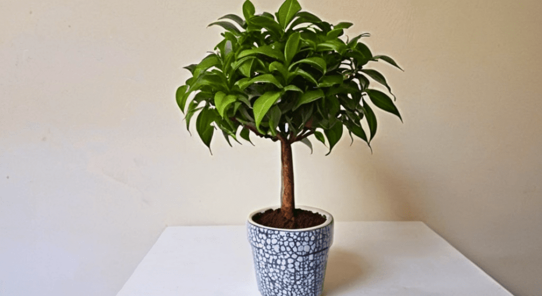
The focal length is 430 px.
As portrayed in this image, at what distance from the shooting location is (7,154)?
1108mm

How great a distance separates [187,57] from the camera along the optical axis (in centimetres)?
109

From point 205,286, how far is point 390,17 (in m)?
0.78

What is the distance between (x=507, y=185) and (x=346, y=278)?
0.61 m

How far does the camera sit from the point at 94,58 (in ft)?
3.55

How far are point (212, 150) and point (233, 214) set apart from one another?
18 centimetres

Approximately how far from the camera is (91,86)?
3.58ft

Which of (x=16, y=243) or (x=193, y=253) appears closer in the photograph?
(x=193, y=253)

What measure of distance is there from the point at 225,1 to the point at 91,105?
1.40 ft

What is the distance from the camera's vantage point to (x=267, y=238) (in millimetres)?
709

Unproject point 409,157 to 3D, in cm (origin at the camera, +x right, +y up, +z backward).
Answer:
(37, -3, -114)

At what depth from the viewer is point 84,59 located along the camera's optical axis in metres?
1.08

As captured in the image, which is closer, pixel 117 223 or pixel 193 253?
pixel 193 253

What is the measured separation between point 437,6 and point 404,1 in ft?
0.28

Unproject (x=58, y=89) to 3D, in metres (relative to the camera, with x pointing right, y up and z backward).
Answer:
(-0.53, 0.15, -1.09)

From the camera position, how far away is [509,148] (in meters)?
1.15

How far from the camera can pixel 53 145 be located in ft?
3.64

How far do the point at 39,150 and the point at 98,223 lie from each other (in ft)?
0.78

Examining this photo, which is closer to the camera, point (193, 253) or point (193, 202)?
point (193, 253)

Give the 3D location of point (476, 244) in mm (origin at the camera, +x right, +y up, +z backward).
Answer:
(559, -262, -1179)

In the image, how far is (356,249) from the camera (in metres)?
0.97
